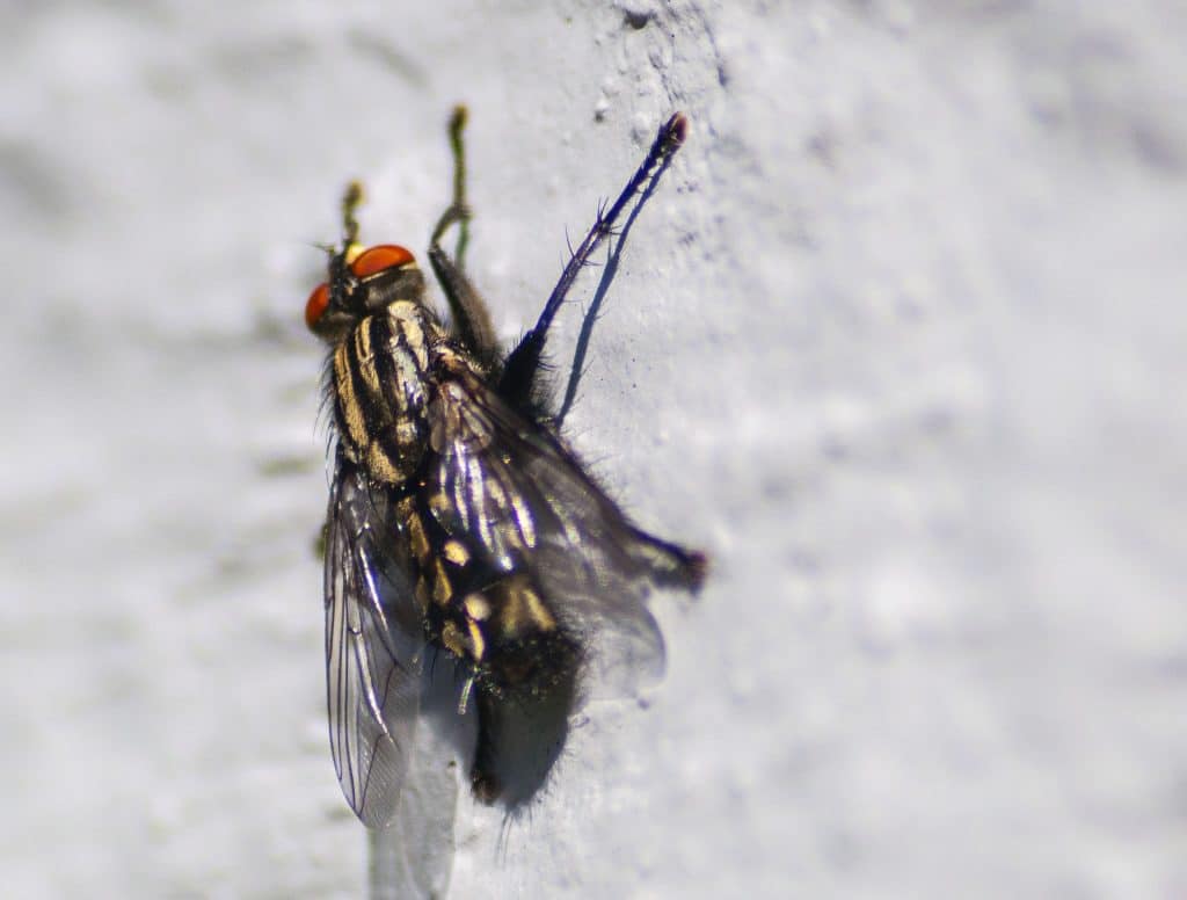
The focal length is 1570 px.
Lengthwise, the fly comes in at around 1.6 cm.
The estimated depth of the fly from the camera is 3.4 cm.
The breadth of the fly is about 0.8 cm.
